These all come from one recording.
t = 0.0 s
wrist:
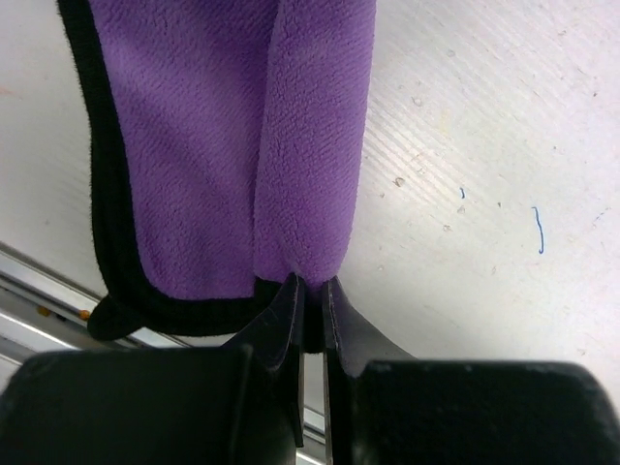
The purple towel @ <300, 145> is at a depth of thirteen centimetres.
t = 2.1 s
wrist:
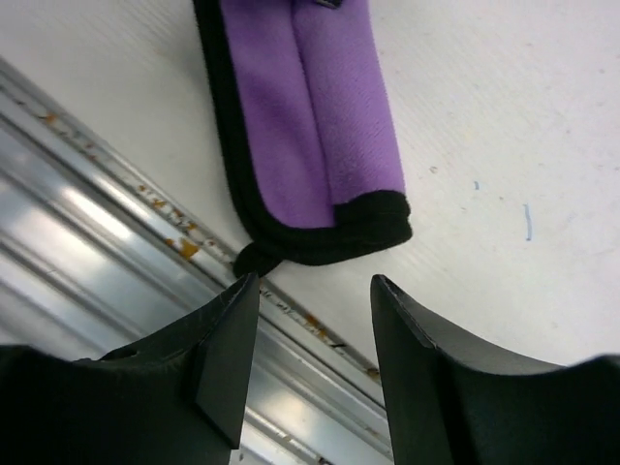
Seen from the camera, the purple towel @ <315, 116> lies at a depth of nineteen centimetres.
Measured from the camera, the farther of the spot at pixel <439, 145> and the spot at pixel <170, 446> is the spot at pixel <439, 145>.
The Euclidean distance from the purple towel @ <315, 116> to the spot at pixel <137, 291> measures thirteen centimetres.
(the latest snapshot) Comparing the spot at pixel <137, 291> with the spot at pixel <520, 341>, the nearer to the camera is the spot at pixel <137, 291>.
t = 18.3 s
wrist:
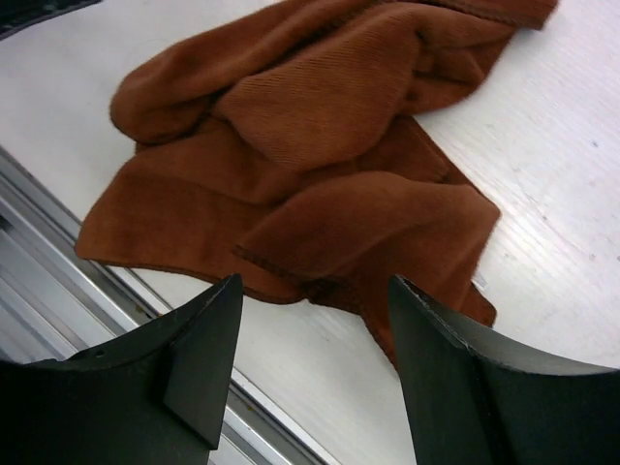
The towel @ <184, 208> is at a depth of twenty-four centimetres.
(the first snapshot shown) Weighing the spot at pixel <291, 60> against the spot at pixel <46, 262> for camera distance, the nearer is the spot at pixel <291, 60>.
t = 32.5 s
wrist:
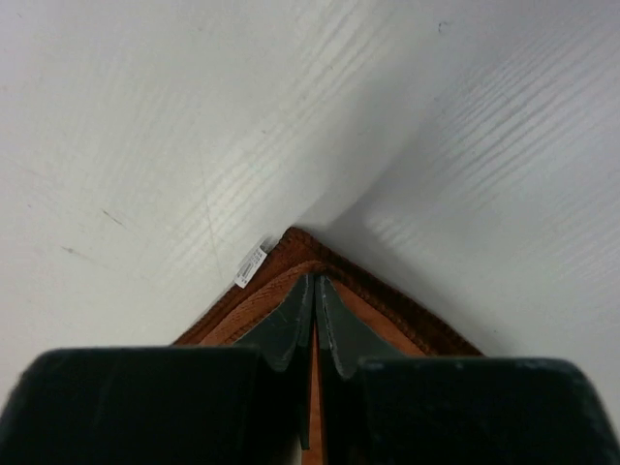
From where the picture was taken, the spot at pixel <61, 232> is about twenty centimetres away.
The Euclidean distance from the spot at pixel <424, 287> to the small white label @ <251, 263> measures eight centimetres.
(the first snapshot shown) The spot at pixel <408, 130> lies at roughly seventeen centimetres from the camera.
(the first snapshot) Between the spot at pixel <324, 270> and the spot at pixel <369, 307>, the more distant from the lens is the spot at pixel <369, 307>.
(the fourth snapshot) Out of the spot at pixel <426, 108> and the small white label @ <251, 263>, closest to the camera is the spot at pixel <426, 108>.
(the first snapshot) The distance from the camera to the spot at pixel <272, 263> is fifteen centimetres.
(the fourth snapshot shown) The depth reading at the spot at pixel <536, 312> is seventeen centimetres.
